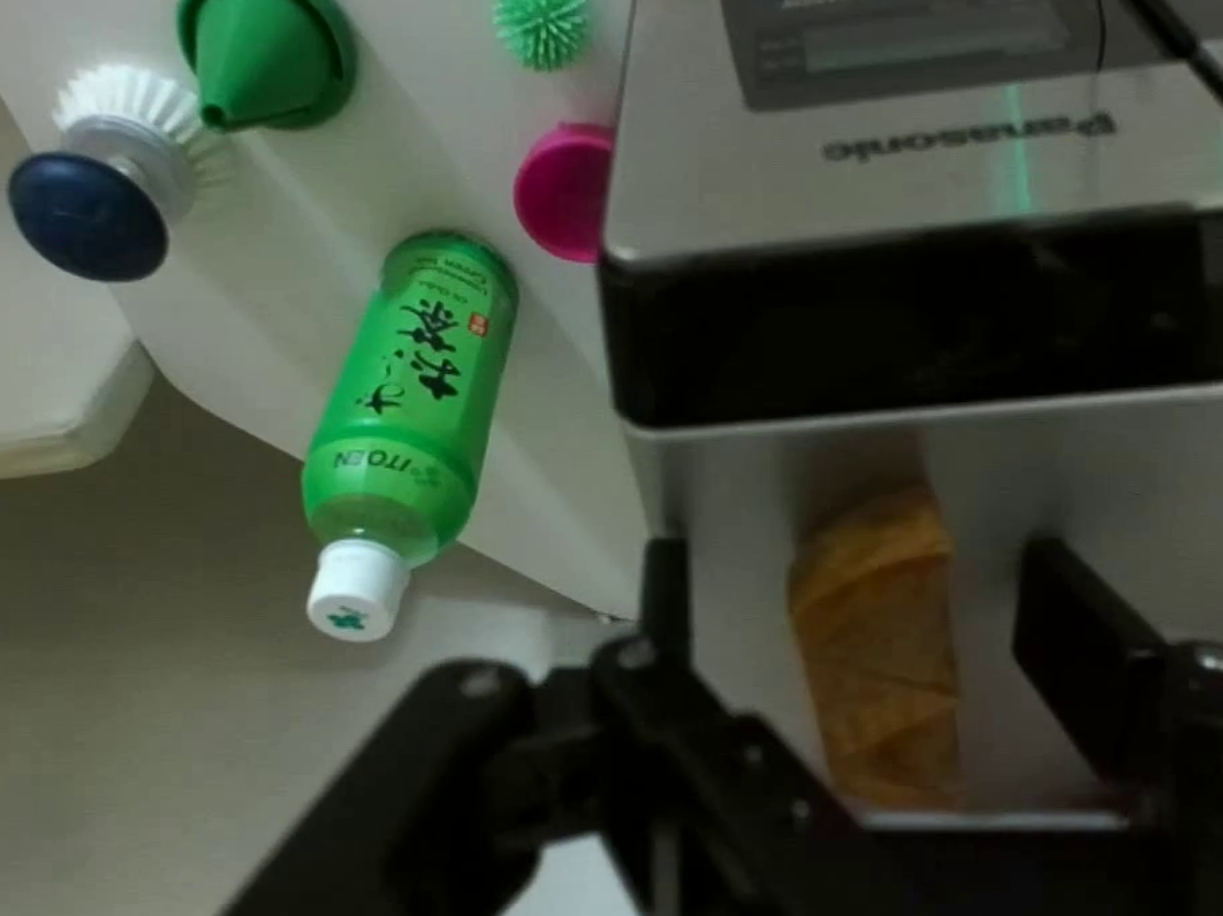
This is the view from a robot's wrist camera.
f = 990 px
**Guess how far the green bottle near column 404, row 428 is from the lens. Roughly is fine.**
Roughly 38 cm from the viewpoint.

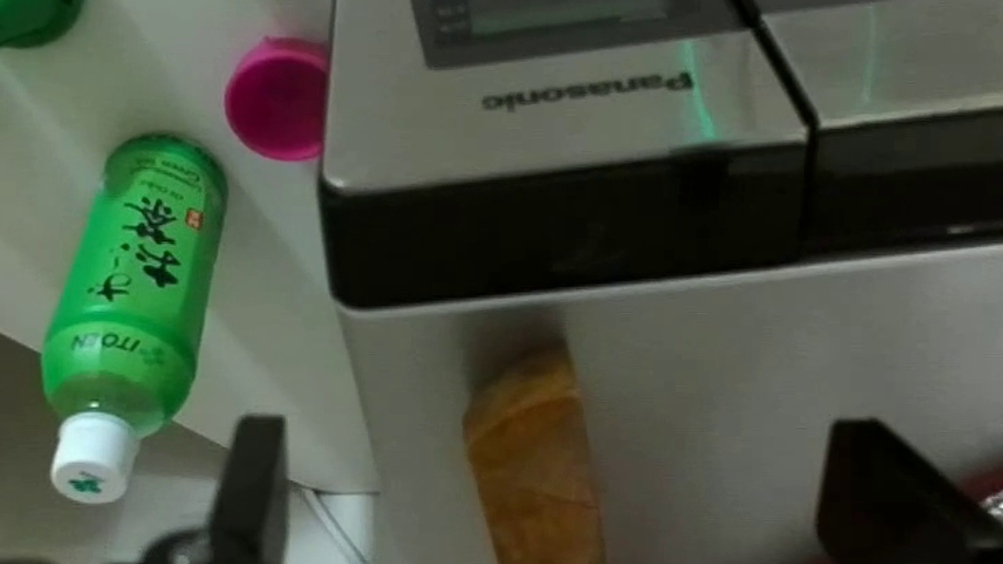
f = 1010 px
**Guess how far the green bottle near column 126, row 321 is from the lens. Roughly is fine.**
Roughly 44 cm from the viewpoint.

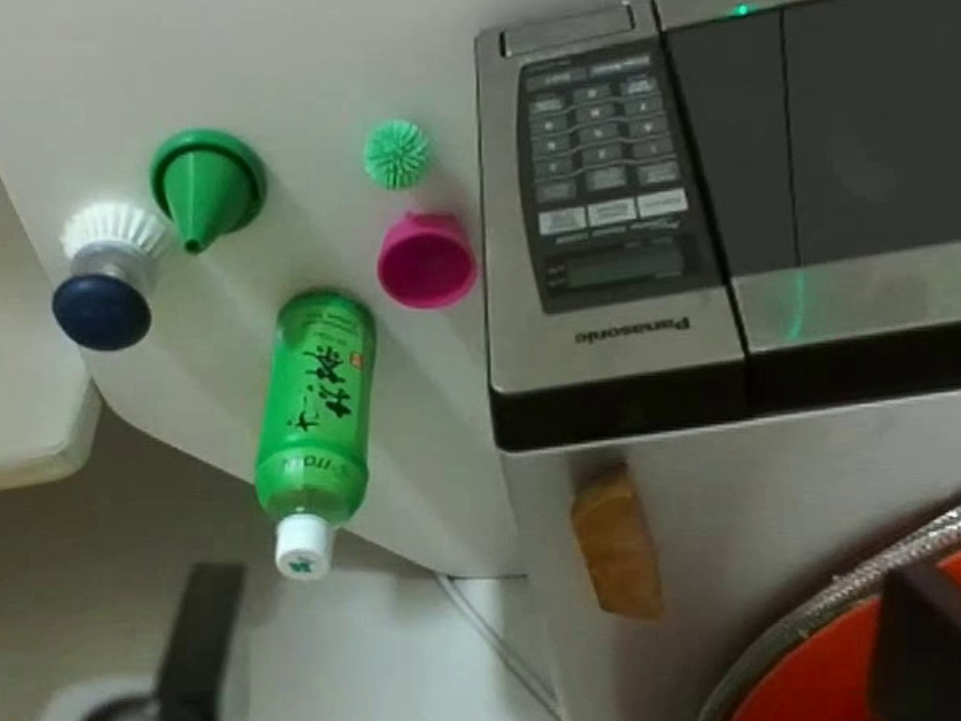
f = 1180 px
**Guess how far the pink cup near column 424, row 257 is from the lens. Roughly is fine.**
Roughly 71 cm from the viewpoint.

